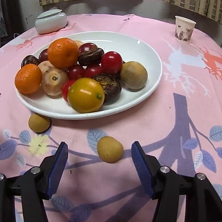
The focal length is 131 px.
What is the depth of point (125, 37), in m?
0.260
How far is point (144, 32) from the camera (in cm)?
35.3
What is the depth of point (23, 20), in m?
1.072
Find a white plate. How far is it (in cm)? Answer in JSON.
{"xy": [153, 74], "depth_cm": 18.4}
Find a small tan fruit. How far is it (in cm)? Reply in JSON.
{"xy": [110, 149], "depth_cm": 12.2}
